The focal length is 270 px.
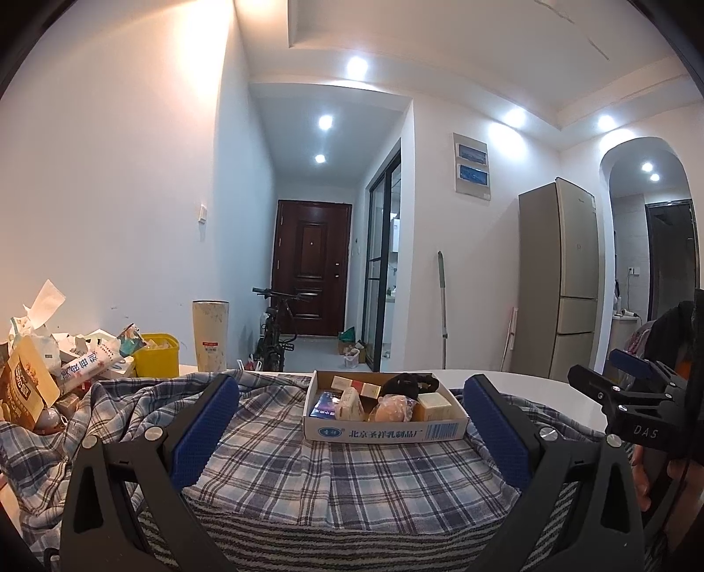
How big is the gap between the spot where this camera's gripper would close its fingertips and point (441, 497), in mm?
229

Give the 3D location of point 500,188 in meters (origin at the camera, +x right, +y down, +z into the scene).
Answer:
(1.188, -0.859, 1.793)

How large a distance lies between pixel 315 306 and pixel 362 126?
288.2 cm

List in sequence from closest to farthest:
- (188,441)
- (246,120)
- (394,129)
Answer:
1. (188,441)
2. (246,120)
3. (394,129)

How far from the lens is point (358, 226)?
3872 mm

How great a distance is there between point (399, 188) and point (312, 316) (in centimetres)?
256.3

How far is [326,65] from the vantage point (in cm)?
139.5

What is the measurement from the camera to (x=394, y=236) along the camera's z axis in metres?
2.704

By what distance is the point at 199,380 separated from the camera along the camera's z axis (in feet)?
1.233

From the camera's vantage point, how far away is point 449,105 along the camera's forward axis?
66.63 inches

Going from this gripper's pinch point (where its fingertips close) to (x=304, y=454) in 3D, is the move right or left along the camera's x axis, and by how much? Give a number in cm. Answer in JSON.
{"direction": "left", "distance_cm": 5.9}

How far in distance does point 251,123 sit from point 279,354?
1957mm

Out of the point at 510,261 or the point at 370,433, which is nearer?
the point at 370,433

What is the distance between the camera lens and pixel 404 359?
174.7 cm

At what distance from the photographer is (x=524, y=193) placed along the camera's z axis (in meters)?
1.740

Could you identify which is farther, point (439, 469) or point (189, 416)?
point (439, 469)

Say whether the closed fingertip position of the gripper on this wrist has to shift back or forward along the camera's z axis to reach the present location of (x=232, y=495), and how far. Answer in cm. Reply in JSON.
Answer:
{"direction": "forward", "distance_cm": 7.2}

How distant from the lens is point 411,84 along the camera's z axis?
1.564 m

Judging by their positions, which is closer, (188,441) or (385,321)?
(188,441)

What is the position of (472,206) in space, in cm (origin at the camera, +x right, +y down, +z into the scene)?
(88.3, -66.4, 176.2)

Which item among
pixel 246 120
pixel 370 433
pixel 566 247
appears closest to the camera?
pixel 370 433

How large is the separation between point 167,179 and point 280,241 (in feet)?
11.279

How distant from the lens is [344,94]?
1.687m

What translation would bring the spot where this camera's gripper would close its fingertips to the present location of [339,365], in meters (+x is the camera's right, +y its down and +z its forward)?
(-0.132, 0.748, 2.881)

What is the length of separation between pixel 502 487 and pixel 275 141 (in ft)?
10.786

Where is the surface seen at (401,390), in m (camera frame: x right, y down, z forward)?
(0.077, 0.146, 0.397)

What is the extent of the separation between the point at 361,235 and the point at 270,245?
1.357m
